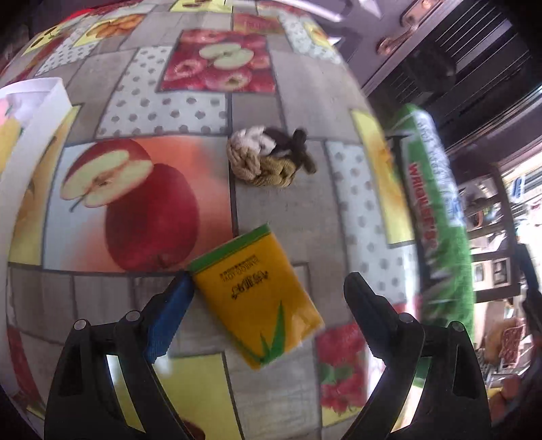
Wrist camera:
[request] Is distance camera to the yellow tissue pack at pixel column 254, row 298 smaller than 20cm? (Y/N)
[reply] Y
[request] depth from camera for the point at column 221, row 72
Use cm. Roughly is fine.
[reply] 18
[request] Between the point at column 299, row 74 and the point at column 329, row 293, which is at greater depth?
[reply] point at column 299, row 74
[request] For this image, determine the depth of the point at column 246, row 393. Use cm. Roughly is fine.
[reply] 11
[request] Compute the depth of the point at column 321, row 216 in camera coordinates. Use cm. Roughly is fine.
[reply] 16
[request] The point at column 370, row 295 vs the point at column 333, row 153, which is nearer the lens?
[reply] point at column 370, row 295
